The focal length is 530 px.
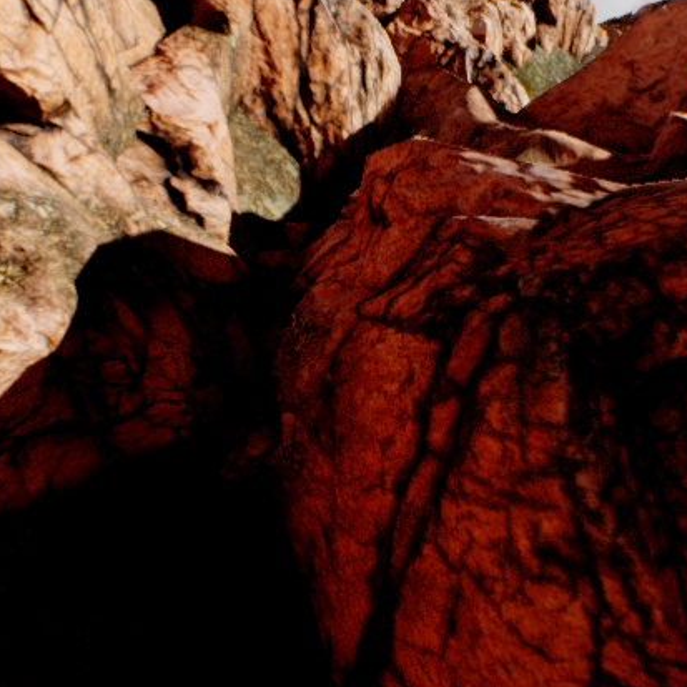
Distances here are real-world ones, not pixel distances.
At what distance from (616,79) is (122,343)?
30.3 meters

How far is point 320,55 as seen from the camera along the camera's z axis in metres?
26.2

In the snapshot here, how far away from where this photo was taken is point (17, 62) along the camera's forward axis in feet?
42.7

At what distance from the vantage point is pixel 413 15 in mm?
35270

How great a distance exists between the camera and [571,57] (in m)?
57.8

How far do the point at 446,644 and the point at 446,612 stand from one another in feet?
1.46

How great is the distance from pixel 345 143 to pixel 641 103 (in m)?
16.7

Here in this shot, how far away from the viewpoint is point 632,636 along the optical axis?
5929 mm

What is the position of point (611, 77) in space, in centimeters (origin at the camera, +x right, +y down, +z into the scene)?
(1545, -1531, 2927)

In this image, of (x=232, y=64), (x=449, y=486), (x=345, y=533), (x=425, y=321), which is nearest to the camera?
(x=449, y=486)

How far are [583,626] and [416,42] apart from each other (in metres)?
35.9

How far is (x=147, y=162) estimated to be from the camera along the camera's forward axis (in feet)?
61.1

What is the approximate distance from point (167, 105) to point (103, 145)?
152 inches

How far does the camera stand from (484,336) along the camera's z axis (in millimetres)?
7978

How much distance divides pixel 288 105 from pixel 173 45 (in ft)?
17.1

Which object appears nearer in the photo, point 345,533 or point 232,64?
point 345,533

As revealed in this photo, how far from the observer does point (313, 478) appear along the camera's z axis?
11.9 metres

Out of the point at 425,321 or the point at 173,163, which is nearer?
the point at 425,321

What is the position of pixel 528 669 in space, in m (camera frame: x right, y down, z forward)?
(2.46, 4.33, 6.71)

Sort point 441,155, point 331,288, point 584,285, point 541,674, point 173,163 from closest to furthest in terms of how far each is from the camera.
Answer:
point 541,674
point 584,285
point 441,155
point 331,288
point 173,163

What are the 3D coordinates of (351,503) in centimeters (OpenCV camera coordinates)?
(21, 315, 1047)

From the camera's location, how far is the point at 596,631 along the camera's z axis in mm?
6238

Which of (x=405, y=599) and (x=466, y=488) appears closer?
(x=466, y=488)
